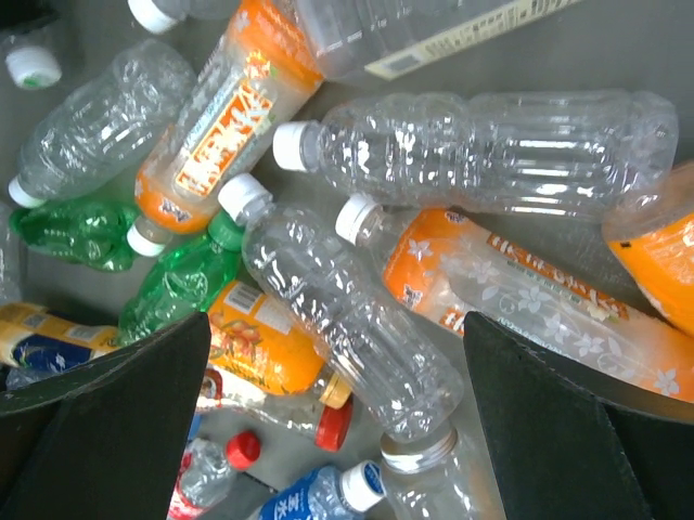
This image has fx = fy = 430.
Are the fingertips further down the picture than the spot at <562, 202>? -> Yes.
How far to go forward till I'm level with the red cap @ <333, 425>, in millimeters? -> Something like 33 millimeters.
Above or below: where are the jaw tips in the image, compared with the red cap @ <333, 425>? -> In the image, the jaw tips are above the red cap @ <333, 425>.
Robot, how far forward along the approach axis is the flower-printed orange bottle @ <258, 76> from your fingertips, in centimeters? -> 15.9 centimeters.
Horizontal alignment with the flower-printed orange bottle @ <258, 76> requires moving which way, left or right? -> Left, I think.
